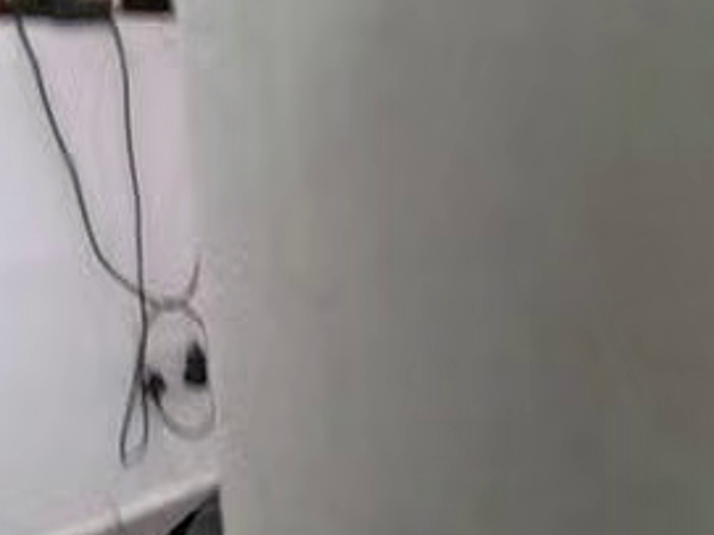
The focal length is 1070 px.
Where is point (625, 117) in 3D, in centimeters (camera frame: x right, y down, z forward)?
(1.1, -0.6, 4.5)

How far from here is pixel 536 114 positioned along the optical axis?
0.149 feet

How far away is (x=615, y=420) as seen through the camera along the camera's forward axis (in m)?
0.048

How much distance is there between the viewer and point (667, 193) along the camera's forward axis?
45 mm

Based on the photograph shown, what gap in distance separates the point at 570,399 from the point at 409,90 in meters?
0.015

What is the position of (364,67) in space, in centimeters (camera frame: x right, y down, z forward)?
(0.0, -0.9, 4.7)

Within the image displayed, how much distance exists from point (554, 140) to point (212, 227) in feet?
0.065

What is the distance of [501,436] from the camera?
1.91 inches

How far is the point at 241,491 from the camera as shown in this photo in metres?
0.056

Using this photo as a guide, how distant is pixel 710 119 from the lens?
0.147ft

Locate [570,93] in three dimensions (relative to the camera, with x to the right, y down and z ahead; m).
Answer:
(0.009, -0.007, 0.045)

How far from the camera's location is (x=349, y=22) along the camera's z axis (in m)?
0.047

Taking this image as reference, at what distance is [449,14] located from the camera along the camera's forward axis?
0.148ft

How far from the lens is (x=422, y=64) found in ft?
0.151
